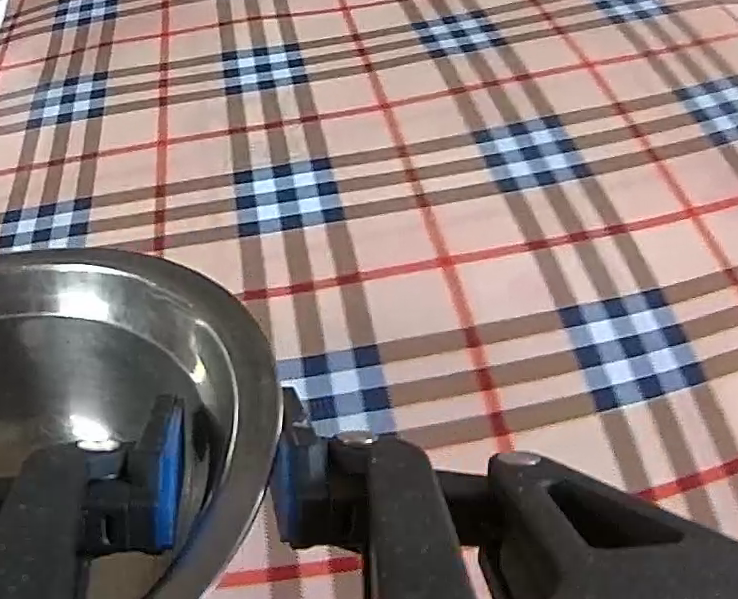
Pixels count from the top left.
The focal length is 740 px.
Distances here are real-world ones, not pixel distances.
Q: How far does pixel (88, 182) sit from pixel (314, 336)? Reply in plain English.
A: I'd say 0.134 m.
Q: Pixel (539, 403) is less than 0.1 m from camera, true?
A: Nope
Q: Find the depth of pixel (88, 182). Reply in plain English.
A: The camera is 0.302 m from pixel (88, 182).
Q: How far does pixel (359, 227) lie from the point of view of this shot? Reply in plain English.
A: Somewhere near 0.276 m.
